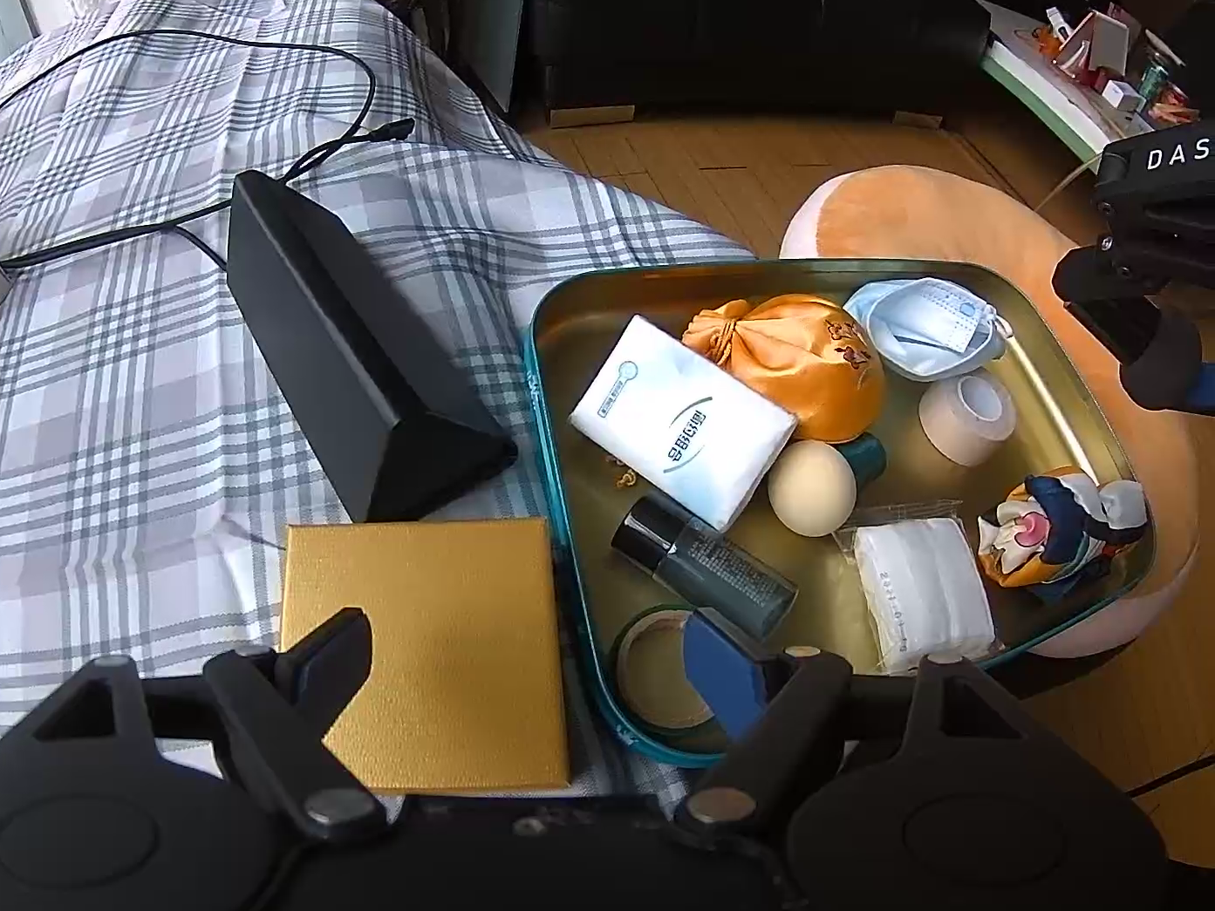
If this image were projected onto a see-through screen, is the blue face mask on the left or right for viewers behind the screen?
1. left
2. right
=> 1
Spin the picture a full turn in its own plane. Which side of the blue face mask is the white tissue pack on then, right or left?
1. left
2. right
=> 1
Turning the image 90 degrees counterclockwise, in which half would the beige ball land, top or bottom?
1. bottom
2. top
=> 2
